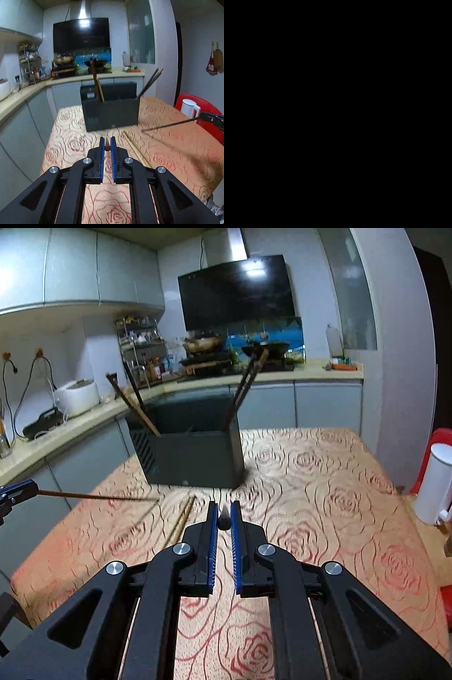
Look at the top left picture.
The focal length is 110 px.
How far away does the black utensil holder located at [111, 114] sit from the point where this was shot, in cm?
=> ~38 cm
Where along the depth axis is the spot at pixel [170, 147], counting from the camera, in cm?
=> ~30 cm
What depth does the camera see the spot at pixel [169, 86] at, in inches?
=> ~42 in
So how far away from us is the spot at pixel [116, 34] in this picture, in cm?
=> ~140 cm
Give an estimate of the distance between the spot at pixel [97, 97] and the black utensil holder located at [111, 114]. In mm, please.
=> ~86 mm
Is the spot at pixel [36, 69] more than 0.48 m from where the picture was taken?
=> Yes
